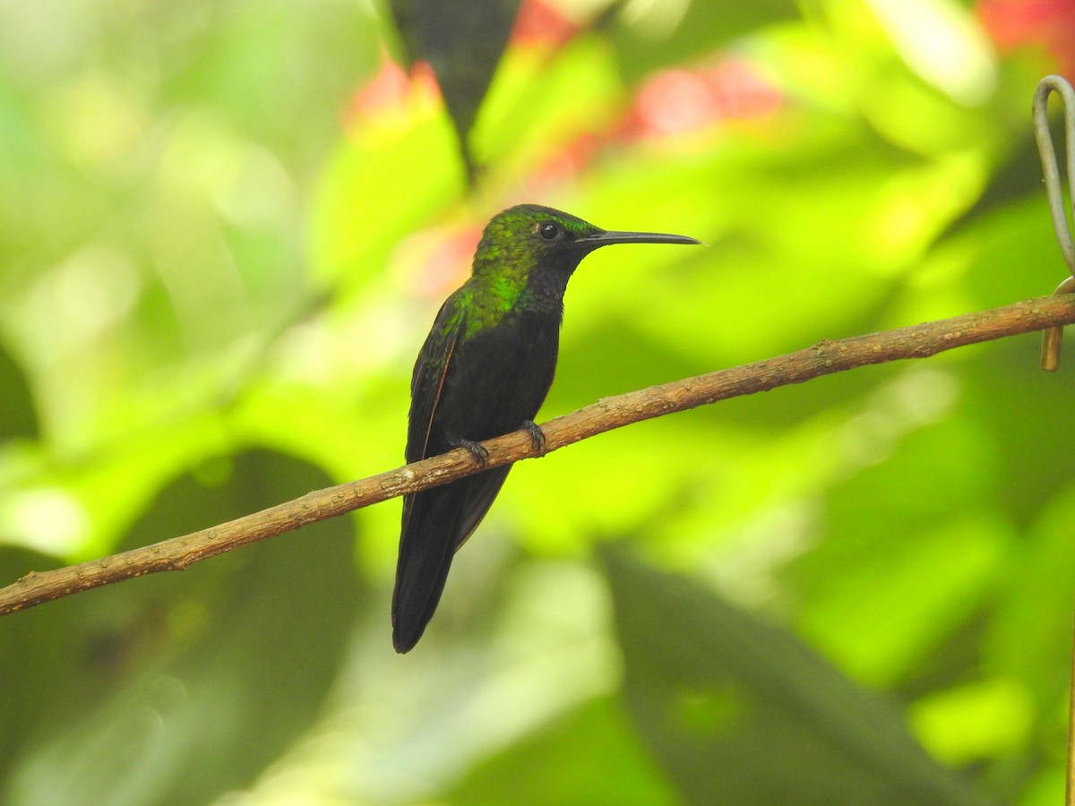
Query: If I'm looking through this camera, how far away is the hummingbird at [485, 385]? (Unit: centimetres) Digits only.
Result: 28.2
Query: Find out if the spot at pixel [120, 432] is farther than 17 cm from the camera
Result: yes
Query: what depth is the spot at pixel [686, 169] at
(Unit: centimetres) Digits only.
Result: 37.3
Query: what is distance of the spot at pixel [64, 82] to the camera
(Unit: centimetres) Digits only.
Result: 36.4
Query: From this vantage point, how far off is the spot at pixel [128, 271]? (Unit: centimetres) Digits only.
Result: 36.9
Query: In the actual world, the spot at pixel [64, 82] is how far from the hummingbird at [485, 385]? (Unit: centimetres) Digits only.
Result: 15.5
